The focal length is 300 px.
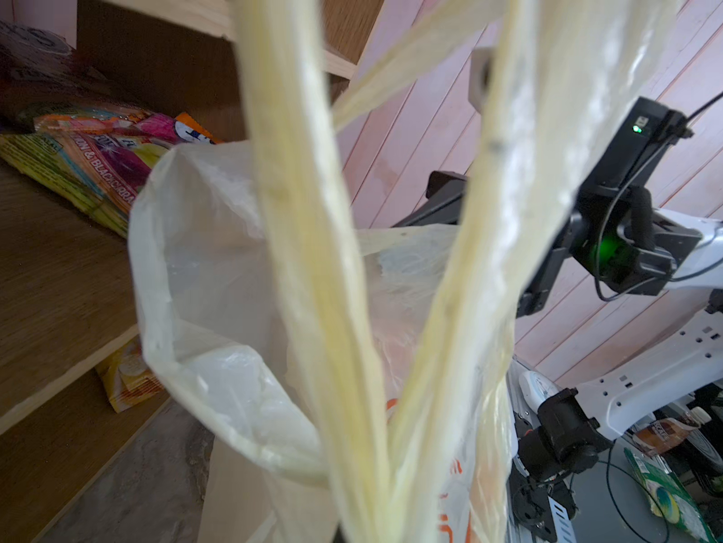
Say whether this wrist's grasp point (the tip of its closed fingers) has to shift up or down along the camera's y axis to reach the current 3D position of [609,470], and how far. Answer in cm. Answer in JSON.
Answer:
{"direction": "down", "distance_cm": 33.4}

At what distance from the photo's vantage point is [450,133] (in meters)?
0.648

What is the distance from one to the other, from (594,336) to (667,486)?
32.7 centimetres

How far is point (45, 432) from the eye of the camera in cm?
24.2

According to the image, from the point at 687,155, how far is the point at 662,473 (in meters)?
0.663

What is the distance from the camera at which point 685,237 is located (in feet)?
0.791

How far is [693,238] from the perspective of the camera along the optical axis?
0.796ft

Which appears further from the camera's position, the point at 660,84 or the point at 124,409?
the point at 660,84

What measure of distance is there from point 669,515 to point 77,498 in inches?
37.38

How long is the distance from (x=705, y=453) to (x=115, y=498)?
1.840 metres

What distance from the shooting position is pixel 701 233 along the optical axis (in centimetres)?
25.2

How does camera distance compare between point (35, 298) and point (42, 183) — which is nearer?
point (35, 298)

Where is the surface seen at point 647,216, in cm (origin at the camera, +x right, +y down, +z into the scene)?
(21.7, -3.9, 21.9)

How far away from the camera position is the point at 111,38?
0.317 meters

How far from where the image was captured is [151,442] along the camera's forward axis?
0.285m

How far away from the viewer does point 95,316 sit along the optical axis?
16.7cm

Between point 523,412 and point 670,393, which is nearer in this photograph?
point 670,393

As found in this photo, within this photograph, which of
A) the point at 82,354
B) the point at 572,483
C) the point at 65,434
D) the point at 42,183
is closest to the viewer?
the point at 572,483

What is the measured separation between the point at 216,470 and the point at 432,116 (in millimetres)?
693

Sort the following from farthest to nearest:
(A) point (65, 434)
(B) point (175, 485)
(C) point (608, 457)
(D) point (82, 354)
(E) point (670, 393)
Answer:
(C) point (608, 457)
(E) point (670, 393)
(B) point (175, 485)
(A) point (65, 434)
(D) point (82, 354)

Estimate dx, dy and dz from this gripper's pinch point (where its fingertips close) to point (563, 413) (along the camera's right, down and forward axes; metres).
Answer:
(0.303, 0.148, 0.347)

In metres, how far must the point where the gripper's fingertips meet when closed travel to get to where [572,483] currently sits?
0.052

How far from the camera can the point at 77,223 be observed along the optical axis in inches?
7.98

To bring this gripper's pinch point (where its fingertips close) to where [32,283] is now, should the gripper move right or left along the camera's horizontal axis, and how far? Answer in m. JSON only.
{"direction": "left", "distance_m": 0.172}

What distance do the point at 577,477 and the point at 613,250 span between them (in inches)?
19.68

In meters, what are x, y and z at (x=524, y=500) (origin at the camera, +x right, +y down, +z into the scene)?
(0.248, 0.323, 0.436)

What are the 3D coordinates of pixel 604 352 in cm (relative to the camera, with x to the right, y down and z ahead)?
(59.9, 18.6, 70.8)
